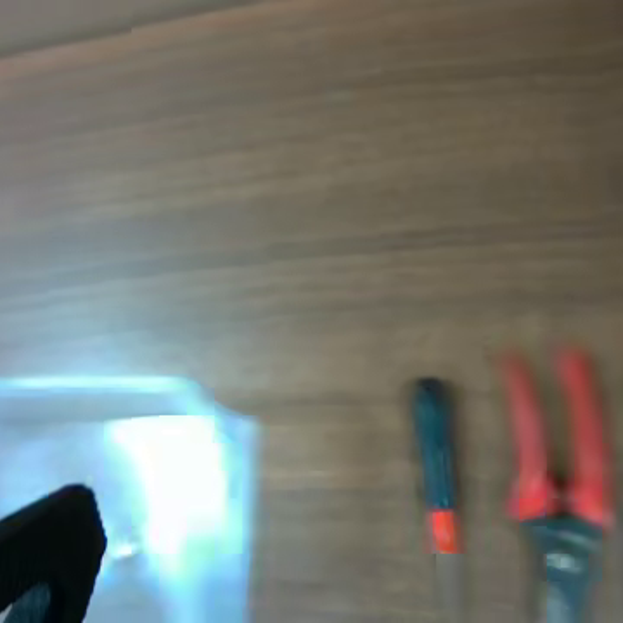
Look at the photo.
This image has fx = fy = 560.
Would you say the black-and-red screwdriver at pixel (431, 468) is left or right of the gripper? right
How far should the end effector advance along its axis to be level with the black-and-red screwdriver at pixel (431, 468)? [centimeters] roughly 18.8 cm
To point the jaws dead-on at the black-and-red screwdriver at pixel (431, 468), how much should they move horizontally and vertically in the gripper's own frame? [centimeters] right: 3.1 cm and down: 14.9 cm
